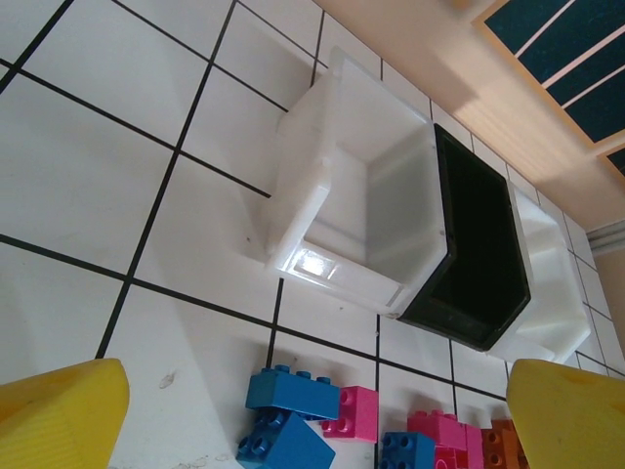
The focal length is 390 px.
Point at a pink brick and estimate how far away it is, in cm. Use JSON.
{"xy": [356, 424], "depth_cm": 24.1}
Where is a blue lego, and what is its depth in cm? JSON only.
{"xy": [276, 388], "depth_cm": 21.7}
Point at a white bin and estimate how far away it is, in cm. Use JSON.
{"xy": [354, 212], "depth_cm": 36.0}
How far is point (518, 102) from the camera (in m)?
0.57
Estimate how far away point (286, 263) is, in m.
0.24
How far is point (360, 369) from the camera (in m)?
0.30
